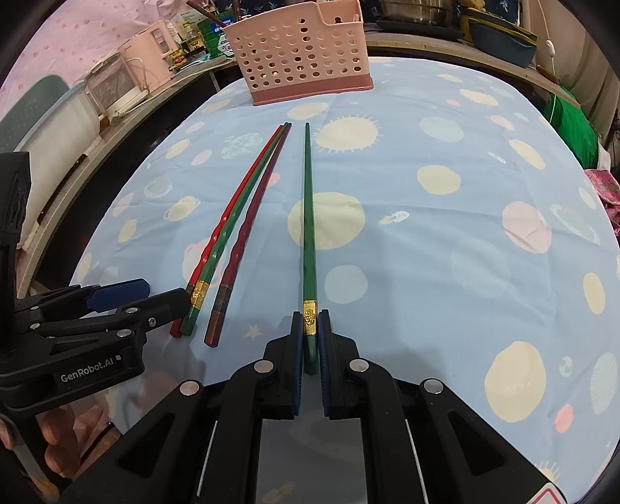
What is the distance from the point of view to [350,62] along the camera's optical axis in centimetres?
23.5

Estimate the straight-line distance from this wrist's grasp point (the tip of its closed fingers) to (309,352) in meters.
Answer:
0.017

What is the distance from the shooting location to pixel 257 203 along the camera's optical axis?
0.598 feet

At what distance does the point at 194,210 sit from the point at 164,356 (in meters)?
0.133

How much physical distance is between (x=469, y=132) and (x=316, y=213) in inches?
7.33

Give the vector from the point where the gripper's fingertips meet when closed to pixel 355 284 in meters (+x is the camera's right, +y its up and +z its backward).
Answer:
(0.024, 0.023, -0.005)

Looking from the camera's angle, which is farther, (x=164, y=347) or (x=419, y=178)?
(x=419, y=178)

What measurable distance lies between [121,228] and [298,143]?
238 millimetres

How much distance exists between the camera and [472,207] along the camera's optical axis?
13.9 centimetres

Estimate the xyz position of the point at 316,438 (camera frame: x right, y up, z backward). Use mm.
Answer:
(2, -88, -95)

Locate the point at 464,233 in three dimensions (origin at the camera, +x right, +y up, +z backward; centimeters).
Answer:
(9.8, 1.7, -13.1)

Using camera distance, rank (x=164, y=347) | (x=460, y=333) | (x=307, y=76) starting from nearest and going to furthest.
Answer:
(x=460, y=333), (x=164, y=347), (x=307, y=76)

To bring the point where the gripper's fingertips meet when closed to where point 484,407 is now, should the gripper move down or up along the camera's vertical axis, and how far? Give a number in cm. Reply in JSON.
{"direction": "down", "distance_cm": 3.8}

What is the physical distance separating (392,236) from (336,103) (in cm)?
21.0

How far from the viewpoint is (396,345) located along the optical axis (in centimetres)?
11.1

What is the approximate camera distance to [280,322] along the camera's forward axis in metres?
0.132

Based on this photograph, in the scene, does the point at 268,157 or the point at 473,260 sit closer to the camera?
the point at 473,260

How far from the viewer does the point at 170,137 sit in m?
0.342

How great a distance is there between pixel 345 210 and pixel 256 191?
0.076 m

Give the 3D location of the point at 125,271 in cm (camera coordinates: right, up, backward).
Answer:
(-18.8, -1.1, -18.8)

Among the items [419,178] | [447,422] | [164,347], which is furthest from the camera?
[419,178]

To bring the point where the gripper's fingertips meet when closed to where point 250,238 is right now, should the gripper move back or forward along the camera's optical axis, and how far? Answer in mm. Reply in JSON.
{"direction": "forward", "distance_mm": 39}

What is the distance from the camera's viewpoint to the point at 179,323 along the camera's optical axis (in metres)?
0.141

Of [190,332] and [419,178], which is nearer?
[190,332]

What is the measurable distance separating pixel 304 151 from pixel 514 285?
20.1 centimetres

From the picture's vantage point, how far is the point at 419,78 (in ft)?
0.891

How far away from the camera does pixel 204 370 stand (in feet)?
0.411
